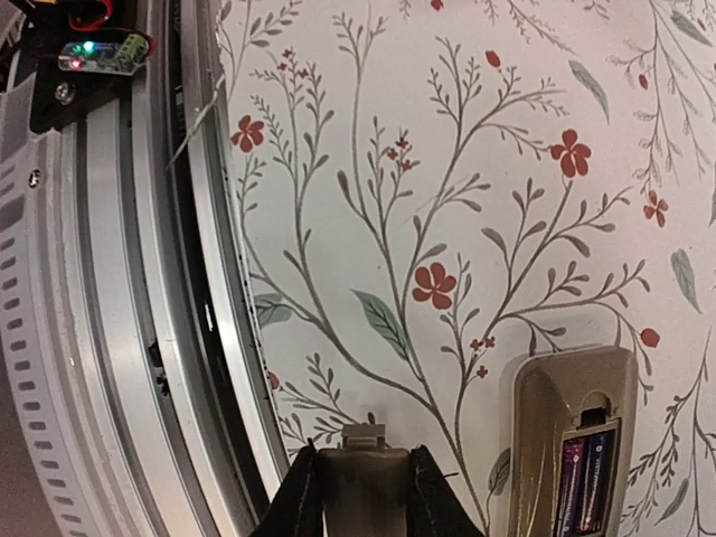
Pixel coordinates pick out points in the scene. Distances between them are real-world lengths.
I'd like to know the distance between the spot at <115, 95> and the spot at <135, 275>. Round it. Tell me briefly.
Just about 0.09 metres.

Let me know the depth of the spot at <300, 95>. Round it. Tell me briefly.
Maybe 0.14 metres.

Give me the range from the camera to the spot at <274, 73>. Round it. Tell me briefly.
Estimated at 0.14 metres.

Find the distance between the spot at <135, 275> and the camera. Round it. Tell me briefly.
Around 0.14 metres.

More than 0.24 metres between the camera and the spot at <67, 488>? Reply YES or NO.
NO

